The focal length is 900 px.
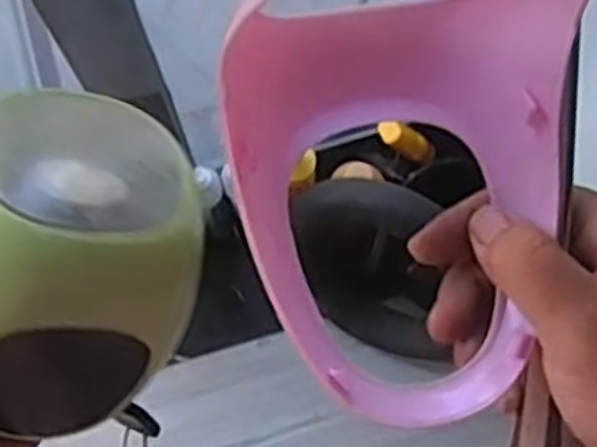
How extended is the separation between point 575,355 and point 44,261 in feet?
0.614

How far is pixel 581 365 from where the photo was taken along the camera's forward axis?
0.923ft

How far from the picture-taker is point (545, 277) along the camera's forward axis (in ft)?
0.940

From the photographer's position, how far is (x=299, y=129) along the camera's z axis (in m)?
0.309

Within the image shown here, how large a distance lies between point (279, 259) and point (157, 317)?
3.63 inches

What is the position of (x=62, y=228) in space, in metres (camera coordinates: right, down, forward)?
(-0.087, 0.002, 0.332)

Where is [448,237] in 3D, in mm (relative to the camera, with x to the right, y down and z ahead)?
(53, 5, 325)

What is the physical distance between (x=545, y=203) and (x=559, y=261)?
1.06 inches

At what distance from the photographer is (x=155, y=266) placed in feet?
1.174

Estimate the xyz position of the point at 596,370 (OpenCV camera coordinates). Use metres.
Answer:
(0.090, 0.044, 0.278)

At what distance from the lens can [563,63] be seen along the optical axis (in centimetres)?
28.5

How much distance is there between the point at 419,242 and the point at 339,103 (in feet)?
0.190

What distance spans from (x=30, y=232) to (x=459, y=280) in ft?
0.517

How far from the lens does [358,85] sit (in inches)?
12.42

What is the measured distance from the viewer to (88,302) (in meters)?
0.344

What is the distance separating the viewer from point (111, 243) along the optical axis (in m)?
0.340

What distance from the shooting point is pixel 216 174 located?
1.293 metres
